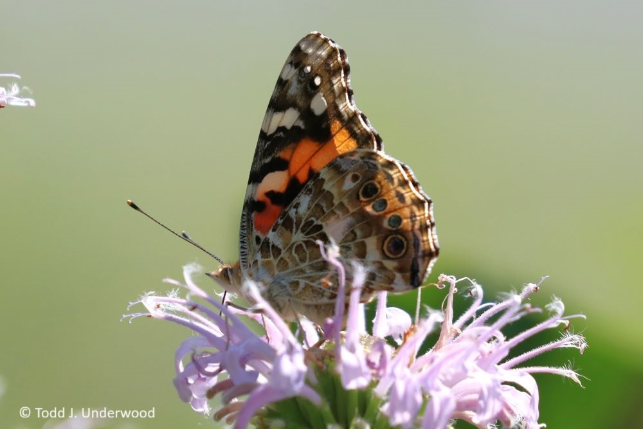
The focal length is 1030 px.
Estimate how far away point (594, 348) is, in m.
0.18
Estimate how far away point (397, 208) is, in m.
0.12
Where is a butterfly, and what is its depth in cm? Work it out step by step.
Pixel: (327, 194)
Edges: (312, 35), (332, 312)
Size in the image = sqrt((332 - 312)**2 + (312 - 35)**2) = 278 px
Real size ~ 3.5 cm
Distance from the camera = focal length * real size / size in the image = 1030 * 3.5 / 278 = 13.0 cm
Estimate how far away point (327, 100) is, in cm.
13.4
